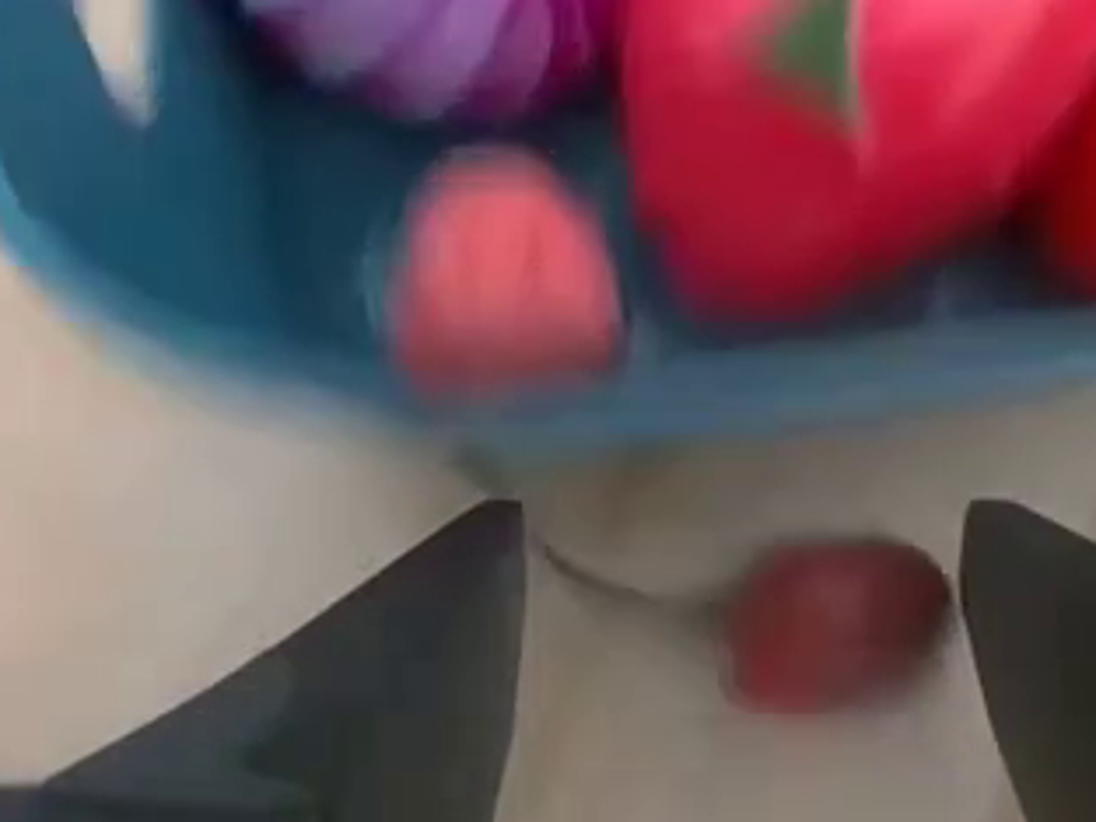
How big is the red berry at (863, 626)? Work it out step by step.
Actual span: about 2.2 cm
Opposite edges: (726, 626), (943, 626)
Apparent span = 943 - 726 = 217 px
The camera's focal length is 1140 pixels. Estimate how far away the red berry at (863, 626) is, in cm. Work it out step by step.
Distance = focal length * actual span / apparent span = 1140 * 2.2 / 217 = 11.6 cm
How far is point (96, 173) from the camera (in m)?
0.090
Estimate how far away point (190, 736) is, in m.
0.062
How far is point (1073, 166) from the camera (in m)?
0.115
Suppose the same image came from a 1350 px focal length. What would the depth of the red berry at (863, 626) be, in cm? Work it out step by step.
Distance = focal length * actual span / apparent span = 1350 * 2.2 / 217 = 13.7 cm
